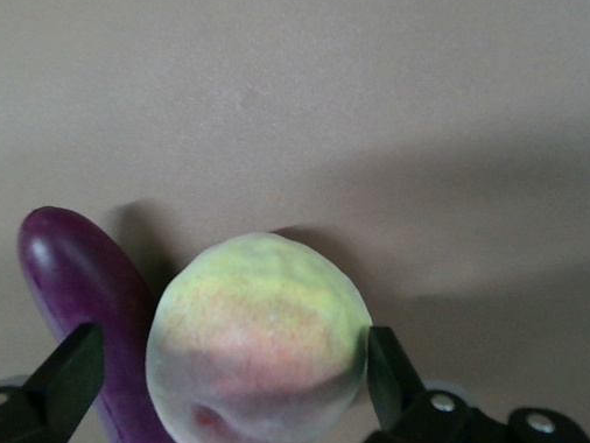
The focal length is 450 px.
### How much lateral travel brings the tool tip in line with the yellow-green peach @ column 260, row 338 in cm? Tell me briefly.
Just about 0.8cm right.

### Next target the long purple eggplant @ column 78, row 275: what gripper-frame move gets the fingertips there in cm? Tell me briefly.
It needs 5.8cm left, 2.3cm up and 0.1cm forward.

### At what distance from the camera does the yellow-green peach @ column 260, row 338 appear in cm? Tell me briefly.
Estimated at 12.9cm.

